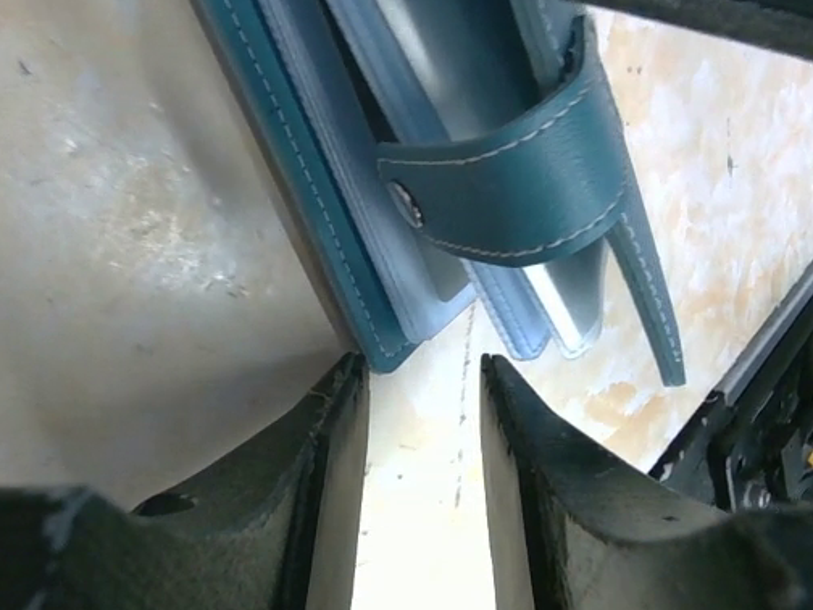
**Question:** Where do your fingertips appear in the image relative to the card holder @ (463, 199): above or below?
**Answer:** below

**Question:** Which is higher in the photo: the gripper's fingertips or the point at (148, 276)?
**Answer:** the point at (148, 276)

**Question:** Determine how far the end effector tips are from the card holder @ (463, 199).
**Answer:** 6.1 cm

